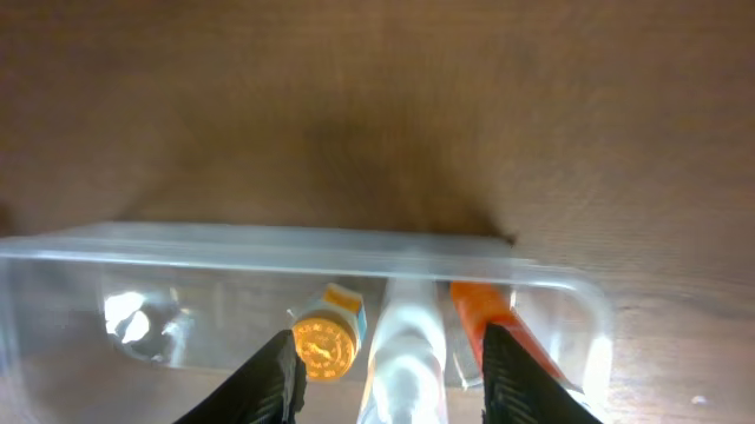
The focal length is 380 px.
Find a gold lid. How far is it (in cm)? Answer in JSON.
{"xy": [326, 348], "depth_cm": 21.2}
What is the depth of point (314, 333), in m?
0.21
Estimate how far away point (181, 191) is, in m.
0.27
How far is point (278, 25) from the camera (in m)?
0.24
